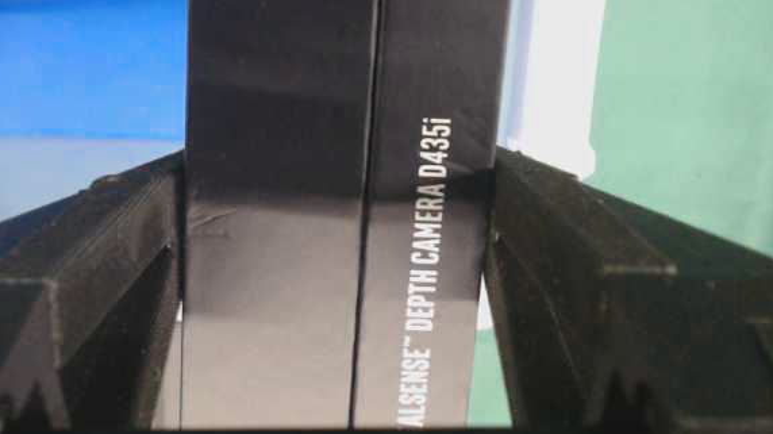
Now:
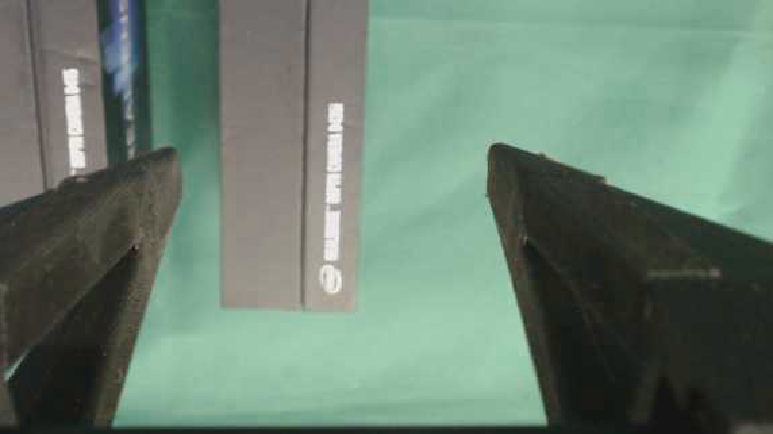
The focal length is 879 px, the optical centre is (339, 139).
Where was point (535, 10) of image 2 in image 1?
hidden
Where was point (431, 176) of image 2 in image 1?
out of view
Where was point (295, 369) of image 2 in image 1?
out of view
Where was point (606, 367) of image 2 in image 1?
on the gripper
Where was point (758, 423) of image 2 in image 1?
on the gripper
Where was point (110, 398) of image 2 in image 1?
on the gripper
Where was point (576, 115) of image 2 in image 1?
hidden
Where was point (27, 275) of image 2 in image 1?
on the gripper
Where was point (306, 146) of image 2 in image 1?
out of view
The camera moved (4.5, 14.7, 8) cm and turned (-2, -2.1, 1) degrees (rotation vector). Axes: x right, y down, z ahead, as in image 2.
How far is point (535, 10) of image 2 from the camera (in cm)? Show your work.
Same point in image 1: hidden, so can't triangulate
Estimated depth ~ 39.4 cm
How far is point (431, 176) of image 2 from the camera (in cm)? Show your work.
Same point in image 1: out of view, so can't triangulate
Estimated depth ~ 41.8 cm
